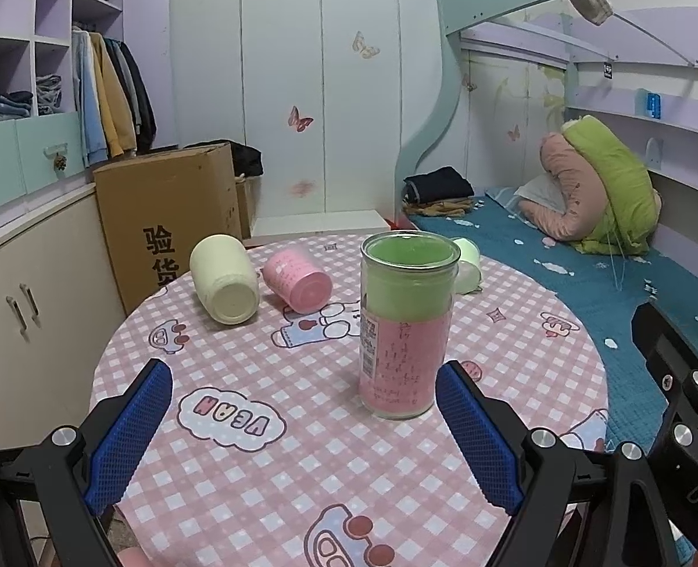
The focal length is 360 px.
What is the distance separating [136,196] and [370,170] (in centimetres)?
118.0

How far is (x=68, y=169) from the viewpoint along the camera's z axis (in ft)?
2.96

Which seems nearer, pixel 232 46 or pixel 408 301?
pixel 408 301

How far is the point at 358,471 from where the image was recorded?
0.748 feet

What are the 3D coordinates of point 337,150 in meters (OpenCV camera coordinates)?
(-0.048, -0.668, 1.723)

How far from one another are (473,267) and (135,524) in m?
0.43

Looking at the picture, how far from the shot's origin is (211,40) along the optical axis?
134.9cm

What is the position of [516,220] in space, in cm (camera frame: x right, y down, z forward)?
(84.5, -30.0, 162.8)

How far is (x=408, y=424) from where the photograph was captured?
0.878ft

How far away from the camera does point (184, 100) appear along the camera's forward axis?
1.46 metres

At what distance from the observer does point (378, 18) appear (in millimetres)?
1433

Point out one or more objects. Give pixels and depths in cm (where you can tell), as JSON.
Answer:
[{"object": "pink checked cartoon tablecloth", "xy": [246, 473], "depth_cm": 22.2}, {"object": "cream cup", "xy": [225, 287], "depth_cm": 35.8}, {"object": "upright clear green-and-pink tumbler", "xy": [405, 325]}]

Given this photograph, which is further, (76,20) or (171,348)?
(76,20)

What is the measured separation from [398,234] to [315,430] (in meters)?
0.16

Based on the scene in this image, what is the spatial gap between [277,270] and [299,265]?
0.090 feet

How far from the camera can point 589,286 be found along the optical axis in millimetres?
1039

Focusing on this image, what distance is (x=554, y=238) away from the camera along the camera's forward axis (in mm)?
1412

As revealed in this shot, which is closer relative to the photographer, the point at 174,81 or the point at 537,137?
the point at 174,81
